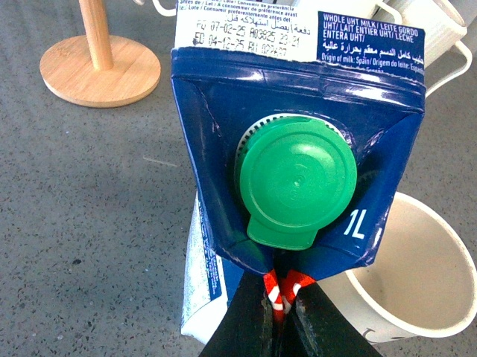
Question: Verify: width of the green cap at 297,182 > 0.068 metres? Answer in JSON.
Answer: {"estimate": false}

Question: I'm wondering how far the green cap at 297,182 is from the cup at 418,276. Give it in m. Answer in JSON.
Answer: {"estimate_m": 0.198}

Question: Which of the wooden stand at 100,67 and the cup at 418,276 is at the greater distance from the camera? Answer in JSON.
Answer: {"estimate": "wooden stand"}

